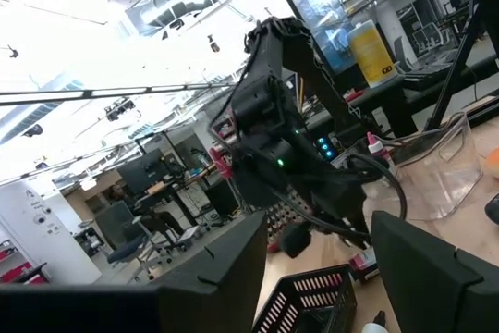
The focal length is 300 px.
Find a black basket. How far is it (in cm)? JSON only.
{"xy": [310, 306], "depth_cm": 40.2}
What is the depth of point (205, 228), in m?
4.21
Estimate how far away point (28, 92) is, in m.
3.59
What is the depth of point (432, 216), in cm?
44.5
